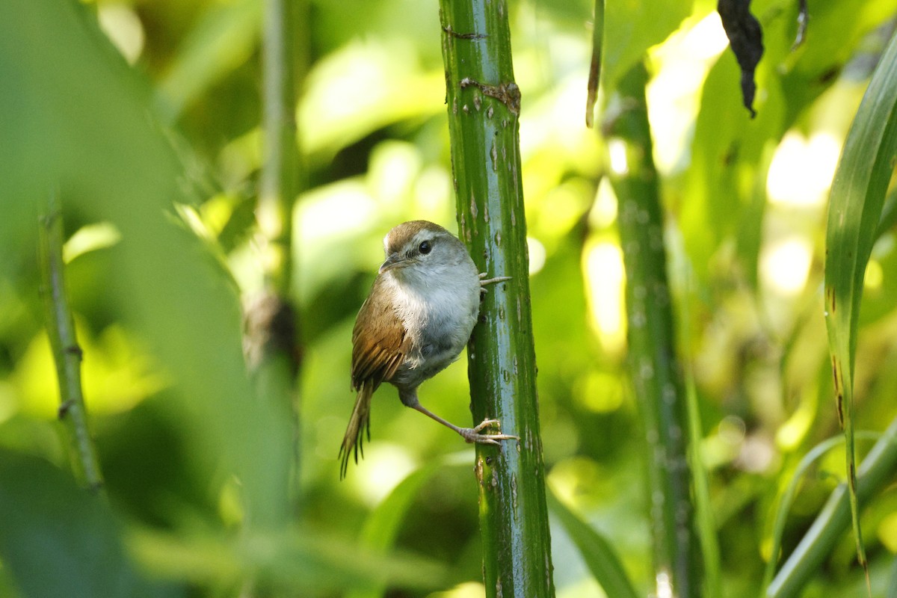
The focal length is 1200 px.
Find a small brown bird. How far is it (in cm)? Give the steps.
Position in the image: (413, 324)
Edges: (341, 477), (440, 228)
Size in the image = sqrt((440 - 341)**2 + (477 - 228)**2) = 268 px
Actual size ~ 10.3 cm
Depth = focal length * actual size / size in the image = 1200 * 10.3 / 268 = 46.1 cm
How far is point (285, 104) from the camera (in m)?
0.497
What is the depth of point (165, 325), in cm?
19.3
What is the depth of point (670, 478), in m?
0.427
